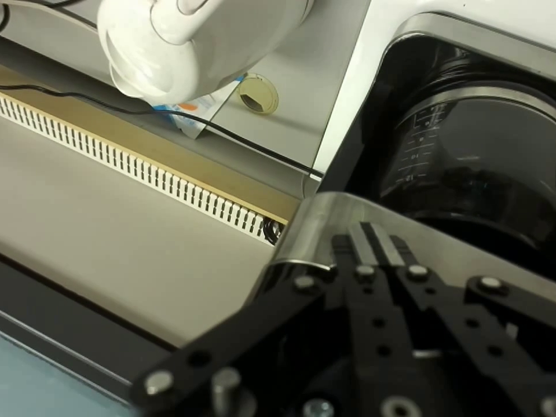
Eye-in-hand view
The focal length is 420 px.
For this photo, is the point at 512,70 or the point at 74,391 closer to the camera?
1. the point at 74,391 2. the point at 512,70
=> 2
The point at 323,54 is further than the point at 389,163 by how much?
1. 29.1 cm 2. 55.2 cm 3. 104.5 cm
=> 1
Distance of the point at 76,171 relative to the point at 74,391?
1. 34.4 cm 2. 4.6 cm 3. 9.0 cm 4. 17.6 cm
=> 1
